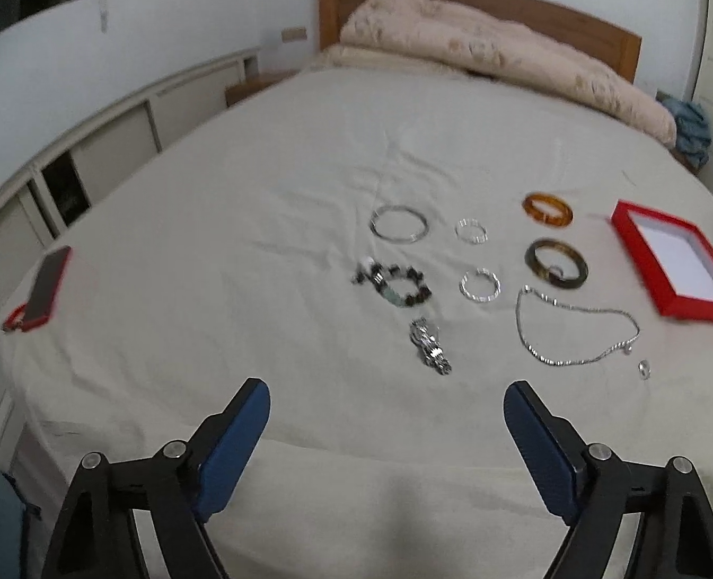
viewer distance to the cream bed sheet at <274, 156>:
54.3 cm.
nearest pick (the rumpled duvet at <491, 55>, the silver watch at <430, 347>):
The silver watch.
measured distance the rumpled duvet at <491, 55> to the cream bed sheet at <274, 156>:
112.1 cm.
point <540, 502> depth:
16.0 cm.
